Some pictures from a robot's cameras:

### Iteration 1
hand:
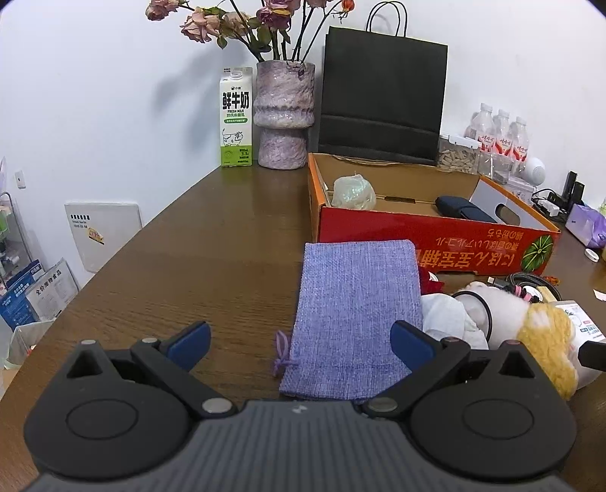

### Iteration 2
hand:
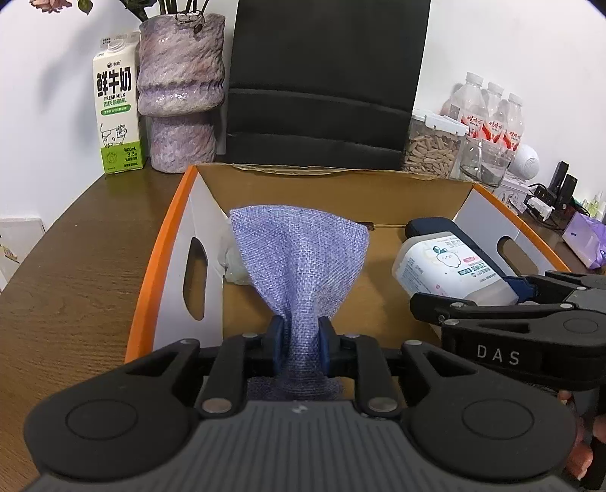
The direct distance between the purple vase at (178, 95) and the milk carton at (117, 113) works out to 12 cm.
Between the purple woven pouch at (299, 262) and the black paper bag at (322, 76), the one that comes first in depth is the purple woven pouch.
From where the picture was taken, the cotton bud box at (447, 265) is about 18 cm away.
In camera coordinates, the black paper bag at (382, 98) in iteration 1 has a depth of 50 cm.
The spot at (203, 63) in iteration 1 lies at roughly 58 cm from the camera.
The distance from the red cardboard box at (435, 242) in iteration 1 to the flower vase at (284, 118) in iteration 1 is 41 cm.
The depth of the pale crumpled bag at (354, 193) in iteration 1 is 37 cm.
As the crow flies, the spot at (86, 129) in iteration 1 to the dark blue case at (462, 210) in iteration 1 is 108 cm.
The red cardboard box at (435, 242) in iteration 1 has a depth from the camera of 26 cm.
